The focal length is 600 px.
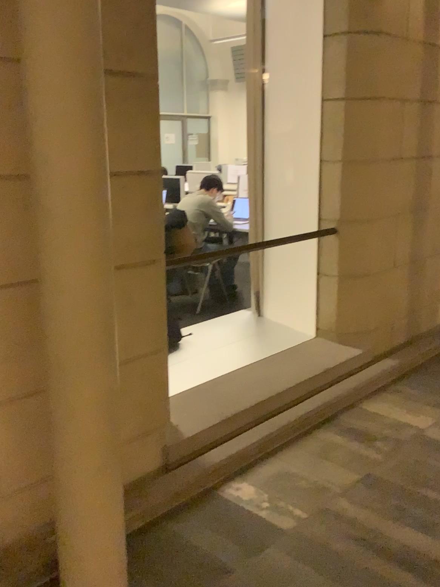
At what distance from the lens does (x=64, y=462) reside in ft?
6.03

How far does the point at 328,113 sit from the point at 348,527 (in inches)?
101

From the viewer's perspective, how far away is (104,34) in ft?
7.30

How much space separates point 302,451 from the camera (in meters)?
2.99

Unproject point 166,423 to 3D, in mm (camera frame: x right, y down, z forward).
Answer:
(-256, 623, 2943)

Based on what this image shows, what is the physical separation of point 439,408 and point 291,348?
1022mm

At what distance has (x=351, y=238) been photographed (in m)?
3.99

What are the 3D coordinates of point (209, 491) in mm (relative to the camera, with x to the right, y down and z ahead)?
(-46, 853, 2652)

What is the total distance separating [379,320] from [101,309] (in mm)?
2897

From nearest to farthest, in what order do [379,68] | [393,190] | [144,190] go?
[144,190]
[379,68]
[393,190]

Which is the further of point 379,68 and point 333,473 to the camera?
point 379,68

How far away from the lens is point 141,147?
246 centimetres

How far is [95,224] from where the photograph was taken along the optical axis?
5.67 ft

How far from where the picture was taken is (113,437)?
1.88m

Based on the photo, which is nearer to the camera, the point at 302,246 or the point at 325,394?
the point at 325,394

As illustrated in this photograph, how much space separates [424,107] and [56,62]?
3461 millimetres

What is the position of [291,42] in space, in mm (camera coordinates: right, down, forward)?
(493, -1724, 4060)

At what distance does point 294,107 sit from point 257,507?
2752 millimetres

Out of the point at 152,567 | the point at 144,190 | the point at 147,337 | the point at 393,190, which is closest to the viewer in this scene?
the point at 152,567

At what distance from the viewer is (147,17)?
235 cm

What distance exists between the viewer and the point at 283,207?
4.40 m

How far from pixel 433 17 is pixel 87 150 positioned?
3.54m
